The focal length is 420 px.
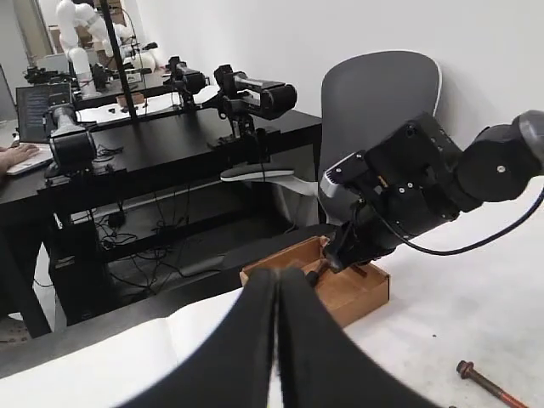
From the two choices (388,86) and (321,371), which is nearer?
(321,371)

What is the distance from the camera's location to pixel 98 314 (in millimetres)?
1682

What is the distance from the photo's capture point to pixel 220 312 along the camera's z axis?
23.49 inches

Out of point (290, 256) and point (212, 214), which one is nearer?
point (290, 256)

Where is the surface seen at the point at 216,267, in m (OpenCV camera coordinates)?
(-0.279, 0.403, 2.076)

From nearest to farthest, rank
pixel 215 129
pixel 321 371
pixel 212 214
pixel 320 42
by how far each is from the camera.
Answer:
1. pixel 321 371
2. pixel 320 42
3. pixel 215 129
4. pixel 212 214

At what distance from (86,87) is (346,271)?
2.782 m

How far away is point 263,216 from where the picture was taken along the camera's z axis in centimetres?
252.5

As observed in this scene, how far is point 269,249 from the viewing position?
1.286 metres

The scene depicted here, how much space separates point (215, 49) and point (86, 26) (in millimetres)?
1135

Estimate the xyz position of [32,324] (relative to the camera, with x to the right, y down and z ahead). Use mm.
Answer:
(-772, 445, 1363)

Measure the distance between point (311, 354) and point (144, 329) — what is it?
571mm

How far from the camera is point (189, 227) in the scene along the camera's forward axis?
2380 mm

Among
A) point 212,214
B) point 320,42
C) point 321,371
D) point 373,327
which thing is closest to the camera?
point 321,371

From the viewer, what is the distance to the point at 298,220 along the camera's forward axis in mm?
2080

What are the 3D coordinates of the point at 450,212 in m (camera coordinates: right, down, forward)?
(0.181, 0.027, 0.429)

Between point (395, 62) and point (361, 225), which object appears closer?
point (361, 225)

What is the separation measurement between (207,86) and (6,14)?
2.296 m

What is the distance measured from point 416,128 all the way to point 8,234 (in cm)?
130.8

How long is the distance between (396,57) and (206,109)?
4.081 ft

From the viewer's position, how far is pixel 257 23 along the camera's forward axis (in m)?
1.800

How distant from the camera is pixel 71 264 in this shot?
1.575 m

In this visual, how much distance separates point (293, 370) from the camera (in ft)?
0.252
